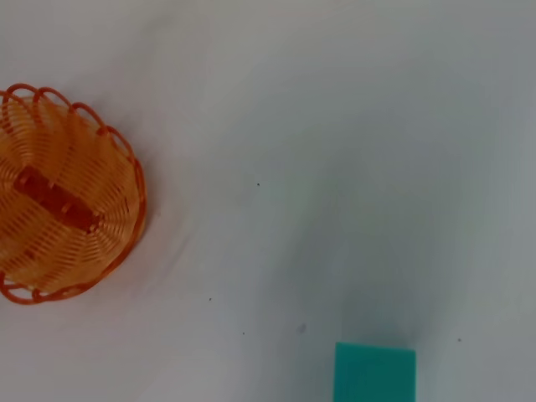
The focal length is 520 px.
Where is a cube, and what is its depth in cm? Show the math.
Position in the image: (375, 373)
Endpoints: (333, 371), (415, 371)
Size in the image = 415 - 333 = 82 px
True size ≈ 4.3 cm
Distance = focal length · true size / size in the image = 520 · 4.3 / 82 = 27.3 cm
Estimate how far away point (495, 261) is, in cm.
32.1
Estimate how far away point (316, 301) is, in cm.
33.0
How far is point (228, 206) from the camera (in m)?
0.347
